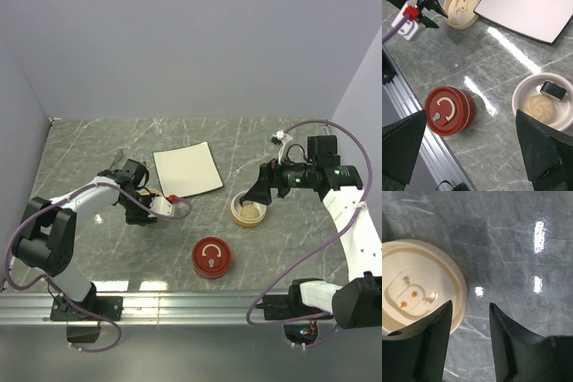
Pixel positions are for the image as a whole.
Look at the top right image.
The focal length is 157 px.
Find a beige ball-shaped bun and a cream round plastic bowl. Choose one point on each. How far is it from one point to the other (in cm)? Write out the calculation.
Beige ball-shaped bun: pixel (538, 108), depth: about 29.0 cm
Cream round plastic bowl: pixel (568, 115), depth: about 28.1 cm
Difference across the image: about 5.3 cm
Depth difference = 29.0 - 28.1 = 0.9 cm
Straight-line distance = sqrt(difference across the image^2 + depth difference^2) = sqrt(5.3^2 + 0.9^2) = 5.4 cm
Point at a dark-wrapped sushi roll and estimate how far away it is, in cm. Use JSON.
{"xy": [553, 89], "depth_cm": 27.6}
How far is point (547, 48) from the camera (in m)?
0.337
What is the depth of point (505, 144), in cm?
35.9
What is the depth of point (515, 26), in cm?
35.4
